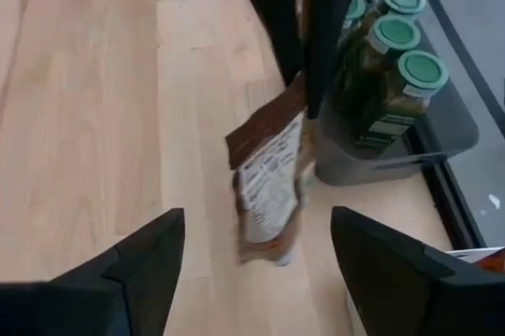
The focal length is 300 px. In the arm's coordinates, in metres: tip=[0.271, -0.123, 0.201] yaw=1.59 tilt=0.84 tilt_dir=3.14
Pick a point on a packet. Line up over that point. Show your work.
Packet: pixel (268, 182)
Where the gripper would land: (248, 243)
Gap right in the picture ≈ 0.006 m
Gap up in the picture ≈ 0.019 m
Picture right, in the arm's axes = (cos(yaw), sin(yaw)) = (cos(1.59), sin(1.59)) = (-0.019, 1.000)
Picture up, in the arm's axes = (-sin(yaw), cos(yaw)) = (-1.000, -0.019)
Move = gap right × picture right + gap up × picture up = 0.006 × (-0.019, 1.000) + 0.019 × (-1.000, -0.019) = (-0.019, 0.006) m
New position = tip + move = (0.271, -0.123) + (-0.019, 0.006) = (0.252, -0.117) m
Length of the move = √((-0.019)² + 0.006²) = 0.01992 m
Already lined up (within 0.02 m)? 0.01992 < 0.02, so yes
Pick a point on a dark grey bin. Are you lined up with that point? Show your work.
Dark grey bin: pixel (367, 161)
Where the gripper would land: (248, 243)
Gap right in the picture ≈ 0.116 m
Gap up in the picture ≈ 0.096 m
Picture right, in the arm's axes = (cos(yaw), sin(yaw)) = (cos(1.59), sin(1.59)) = (-0.019, 1.000)
Picture up, in the arm's axes = (-sin(yaw), cos(yaw)) = (-1.000, -0.019)
Move = gap right × picture right + gap up × picture up = 0.116 × (-0.019, 1.000) + 0.096 × (-1.000, -0.019) = (-0.098, 0.114) m
New position = tip + move = (0.271, -0.123) + (-0.098, 0.114) = (0.173, -0.009) m
Length of the move = √((-0.098)² + 0.114²) = 0.150 m
Lined up (within 0.02 m)? 0.150 ≥ 0.02, so no
